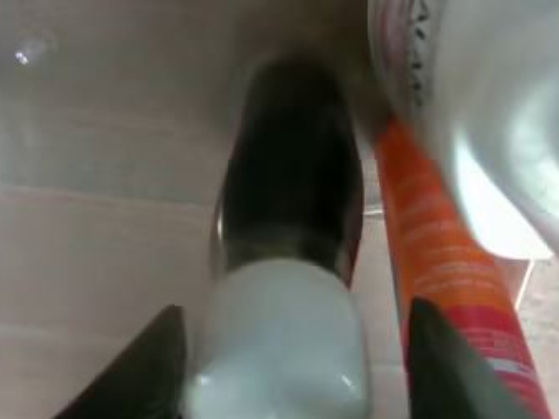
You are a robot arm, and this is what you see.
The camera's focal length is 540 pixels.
lateral and vertical TCP move to the white bottle at (499, 39) (mm; count right and down as positive) ... [32, -52]
hand-frame displacement to the dark bottle at (285, 180) (mm; use signs: + is right and down and forward) ... [2, -15, 30]
measured fingertip distance to the orange tube at (448, 255) (mm) ... 56
